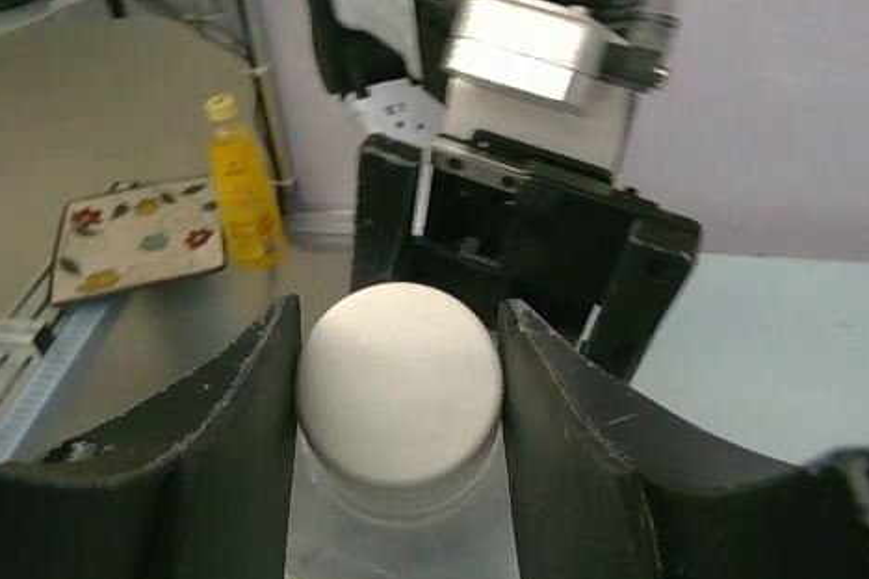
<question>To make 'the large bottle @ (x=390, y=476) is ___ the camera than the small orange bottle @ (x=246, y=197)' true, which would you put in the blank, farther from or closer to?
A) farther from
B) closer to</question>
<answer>B)</answer>
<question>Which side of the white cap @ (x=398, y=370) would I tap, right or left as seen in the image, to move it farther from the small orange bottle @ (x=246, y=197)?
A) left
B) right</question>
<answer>A)</answer>
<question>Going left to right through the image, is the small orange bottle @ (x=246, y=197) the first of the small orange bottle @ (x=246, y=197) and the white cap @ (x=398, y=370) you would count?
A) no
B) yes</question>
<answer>B)</answer>
